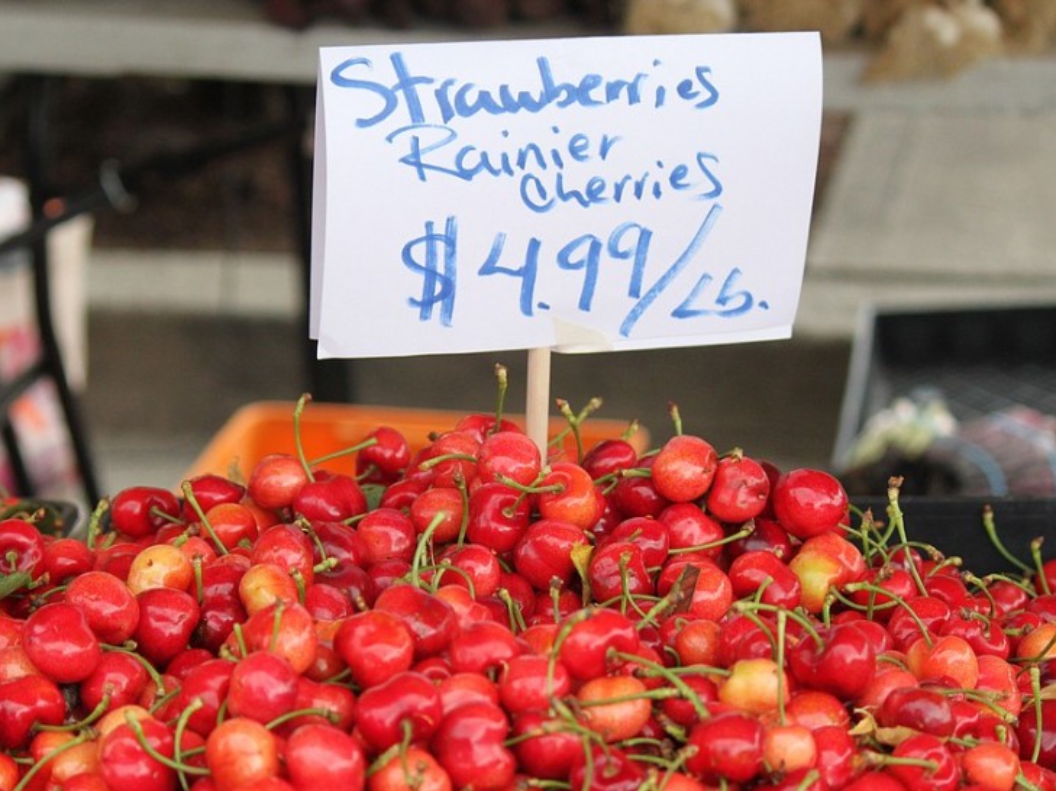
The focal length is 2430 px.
[INFO] the point at column 139, row 685 distance from the handwritten sign at column 561, row 194 (centimeters): 27.2
[INFO] the point at column 509, row 756 depth estimate (centimeters): 90.4
[INFO] greater camera distance (the handwritten sign at column 561, row 194, the point at column 936, row 23): point at column 936, row 23
